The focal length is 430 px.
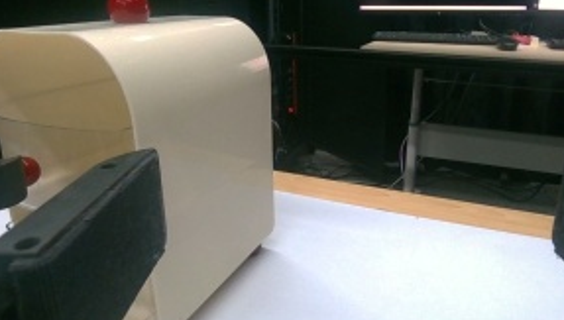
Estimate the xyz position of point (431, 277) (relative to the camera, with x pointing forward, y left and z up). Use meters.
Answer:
(0.367, -0.130, -0.102)

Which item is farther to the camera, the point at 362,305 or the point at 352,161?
the point at 352,161

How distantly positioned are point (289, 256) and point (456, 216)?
219mm

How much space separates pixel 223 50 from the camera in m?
0.30

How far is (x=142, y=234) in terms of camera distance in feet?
0.28

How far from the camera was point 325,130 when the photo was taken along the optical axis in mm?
2271

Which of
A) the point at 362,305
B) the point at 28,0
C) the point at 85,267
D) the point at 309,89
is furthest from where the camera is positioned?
the point at 309,89

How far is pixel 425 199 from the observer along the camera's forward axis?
54.3 cm

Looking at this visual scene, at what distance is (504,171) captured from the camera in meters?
2.09

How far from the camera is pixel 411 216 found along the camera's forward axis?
1.531 ft

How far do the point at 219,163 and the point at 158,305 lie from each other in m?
0.10

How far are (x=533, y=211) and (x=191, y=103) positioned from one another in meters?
1.98

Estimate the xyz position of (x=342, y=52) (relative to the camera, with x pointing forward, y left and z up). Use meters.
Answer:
(1.281, -0.188, 0.331)

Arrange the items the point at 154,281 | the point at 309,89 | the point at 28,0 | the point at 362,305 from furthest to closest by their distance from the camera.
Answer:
the point at 309,89 > the point at 28,0 > the point at 362,305 > the point at 154,281

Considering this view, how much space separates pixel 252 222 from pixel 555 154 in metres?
1.70

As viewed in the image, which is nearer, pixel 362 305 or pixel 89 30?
pixel 89 30

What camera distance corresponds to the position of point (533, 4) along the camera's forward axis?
1.42 meters

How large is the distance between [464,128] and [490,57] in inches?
28.61

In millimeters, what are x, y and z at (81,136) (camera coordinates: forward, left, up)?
(235, 106, 13)

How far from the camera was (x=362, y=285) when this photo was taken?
14.23 inches

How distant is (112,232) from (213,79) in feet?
0.73

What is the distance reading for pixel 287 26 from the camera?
7.344 feet

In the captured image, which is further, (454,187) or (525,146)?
(454,187)
